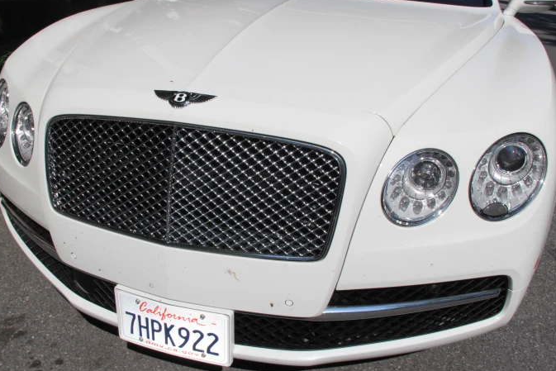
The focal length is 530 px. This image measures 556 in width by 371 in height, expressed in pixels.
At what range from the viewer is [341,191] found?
1532 millimetres

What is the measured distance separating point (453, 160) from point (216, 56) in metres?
0.88

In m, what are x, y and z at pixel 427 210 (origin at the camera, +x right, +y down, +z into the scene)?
(0.45, 0.07, 1.60)

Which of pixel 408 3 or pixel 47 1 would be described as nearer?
pixel 408 3

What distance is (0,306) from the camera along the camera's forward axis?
2374 mm

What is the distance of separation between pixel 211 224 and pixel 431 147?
709 millimetres

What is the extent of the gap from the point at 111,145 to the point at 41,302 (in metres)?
1.12

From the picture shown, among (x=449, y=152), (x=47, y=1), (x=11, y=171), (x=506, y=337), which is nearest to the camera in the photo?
(x=449, y=152)

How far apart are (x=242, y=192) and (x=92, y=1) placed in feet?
28.7

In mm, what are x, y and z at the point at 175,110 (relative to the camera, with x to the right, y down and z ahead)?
(-309, -227, 1578)

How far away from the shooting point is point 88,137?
5.62 feet

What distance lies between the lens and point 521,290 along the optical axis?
1.74 metres

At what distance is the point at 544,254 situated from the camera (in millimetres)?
2959

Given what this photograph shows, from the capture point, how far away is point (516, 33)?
8.60 feet

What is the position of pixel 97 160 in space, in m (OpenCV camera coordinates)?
(-0.60, -0.08, 1.73)

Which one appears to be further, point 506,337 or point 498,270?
point 506,337

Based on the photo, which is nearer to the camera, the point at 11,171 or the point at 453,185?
the point at 453,185

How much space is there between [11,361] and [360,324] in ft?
4.57

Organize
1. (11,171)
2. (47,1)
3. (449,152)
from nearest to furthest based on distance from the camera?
(449,152) < (11,171) < (47,1)

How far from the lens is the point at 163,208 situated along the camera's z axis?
1.64 metres

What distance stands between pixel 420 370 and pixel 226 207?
111cm

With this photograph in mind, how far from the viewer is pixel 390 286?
1.60 m

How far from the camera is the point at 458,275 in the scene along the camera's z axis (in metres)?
1.62
